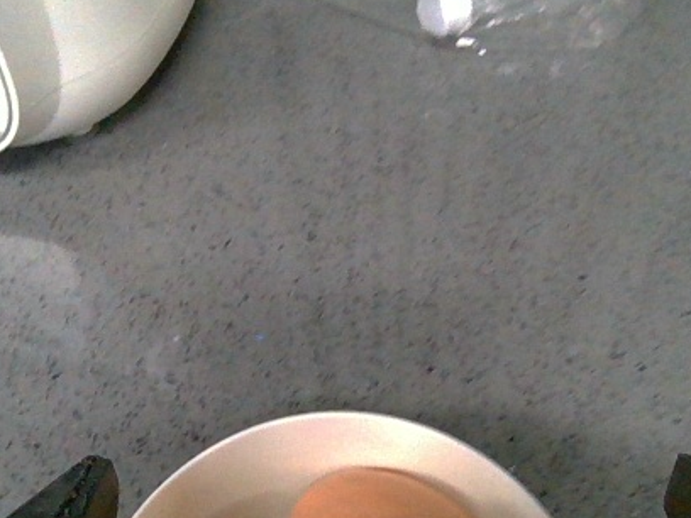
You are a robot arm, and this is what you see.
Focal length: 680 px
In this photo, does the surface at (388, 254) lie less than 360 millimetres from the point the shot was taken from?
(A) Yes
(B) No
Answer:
(A)
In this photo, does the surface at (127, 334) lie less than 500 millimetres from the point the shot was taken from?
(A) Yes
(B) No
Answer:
(A)
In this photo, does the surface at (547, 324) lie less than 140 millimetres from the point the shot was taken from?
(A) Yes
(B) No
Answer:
(B)
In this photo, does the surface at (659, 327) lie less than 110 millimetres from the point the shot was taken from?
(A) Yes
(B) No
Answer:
(B)
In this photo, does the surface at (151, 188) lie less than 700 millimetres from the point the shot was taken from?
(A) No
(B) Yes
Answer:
(B)
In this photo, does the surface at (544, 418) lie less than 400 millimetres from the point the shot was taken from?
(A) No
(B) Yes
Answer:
(B)
